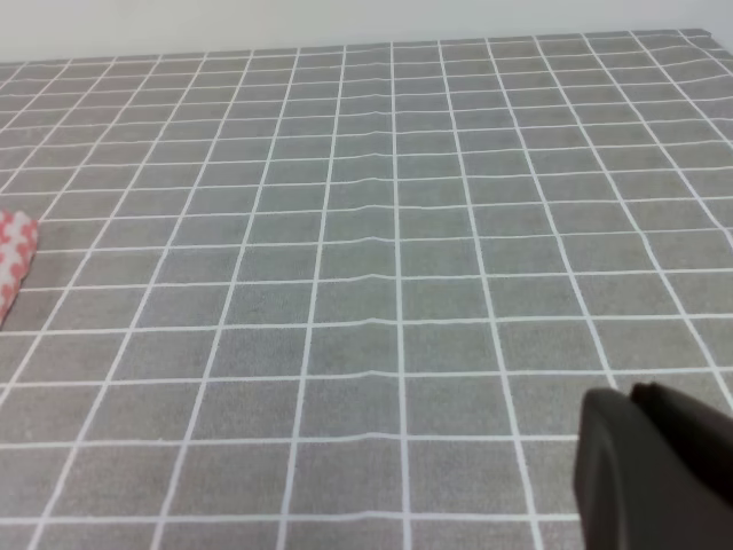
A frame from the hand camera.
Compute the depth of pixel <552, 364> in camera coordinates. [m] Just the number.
0.326
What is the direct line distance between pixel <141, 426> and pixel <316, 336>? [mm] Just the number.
94
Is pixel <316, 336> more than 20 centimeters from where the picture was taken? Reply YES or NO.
YES.
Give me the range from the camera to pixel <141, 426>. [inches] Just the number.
12.2
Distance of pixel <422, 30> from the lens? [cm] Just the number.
72.2
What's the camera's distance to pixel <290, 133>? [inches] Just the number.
22.0
